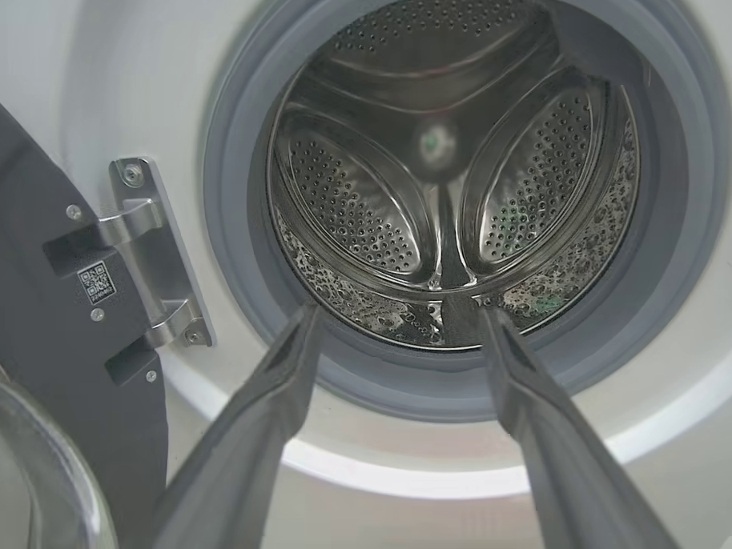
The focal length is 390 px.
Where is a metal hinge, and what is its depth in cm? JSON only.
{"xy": [150, 254], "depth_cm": 26.6}
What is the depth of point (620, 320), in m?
0.287
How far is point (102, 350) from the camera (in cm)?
22.0
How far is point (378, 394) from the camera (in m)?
0.332
